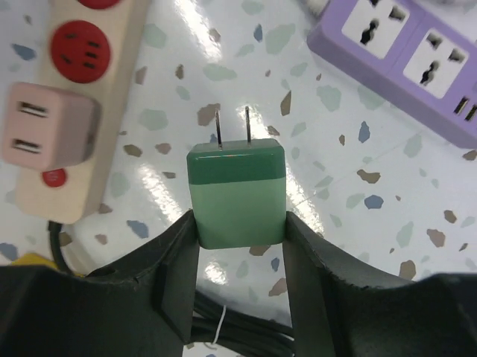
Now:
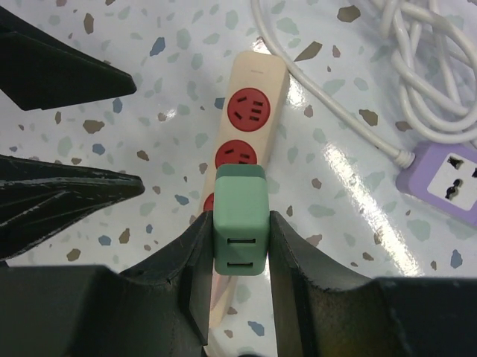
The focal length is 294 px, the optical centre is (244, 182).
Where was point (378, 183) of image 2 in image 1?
[288, 40]
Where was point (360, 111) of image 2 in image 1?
out of view
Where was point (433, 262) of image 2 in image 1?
[341, 137]
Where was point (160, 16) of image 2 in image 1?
out of view
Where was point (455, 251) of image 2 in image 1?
[363, 122]
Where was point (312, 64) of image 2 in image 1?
out of view
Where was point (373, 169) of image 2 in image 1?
[282, 21]
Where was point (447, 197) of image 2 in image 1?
[362, 41]
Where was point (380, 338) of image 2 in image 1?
on the gripper
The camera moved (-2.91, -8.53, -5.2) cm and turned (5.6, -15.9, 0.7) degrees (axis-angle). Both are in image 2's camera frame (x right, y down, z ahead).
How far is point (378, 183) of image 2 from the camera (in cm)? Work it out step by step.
Match in image 1: (288, 40)
Lens distortion: small
Corrected for the turn = (288, 40) rotated by (-5.6, 15.9, -0.7) degrees = (372, 63)
Shift in y = 63 - 183 = -120 px
Pixels from centre = 63 - 182 = -119 px
Depth = (focal length · move down - pixels from centre · move ahead) / shift = (294 · (-8.53) - (-119) · (-5.2)) / (-120) = (-2507.82 - 618.8) / (-120) = -3126.62 / (-120) = 26.1 cm
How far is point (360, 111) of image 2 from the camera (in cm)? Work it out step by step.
Match in image 1: out of view, so can't triangulate
Depth ≈ 25.5 cm
